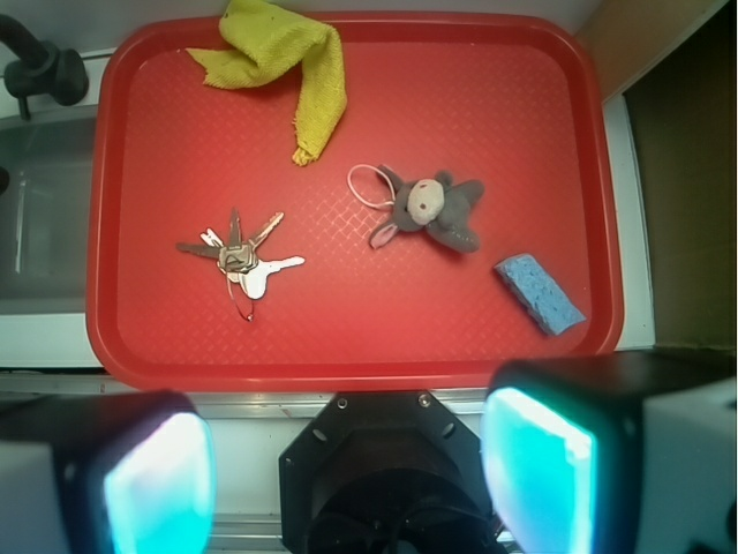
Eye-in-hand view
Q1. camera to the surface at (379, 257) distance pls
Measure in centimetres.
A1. 29.3

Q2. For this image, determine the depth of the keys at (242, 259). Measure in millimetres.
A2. 281

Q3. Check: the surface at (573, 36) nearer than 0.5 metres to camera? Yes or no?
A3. Yes

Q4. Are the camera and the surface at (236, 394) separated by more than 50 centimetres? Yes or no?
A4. No

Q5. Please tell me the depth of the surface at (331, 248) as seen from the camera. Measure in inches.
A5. 11.5

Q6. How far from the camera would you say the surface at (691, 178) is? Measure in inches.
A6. 10.3

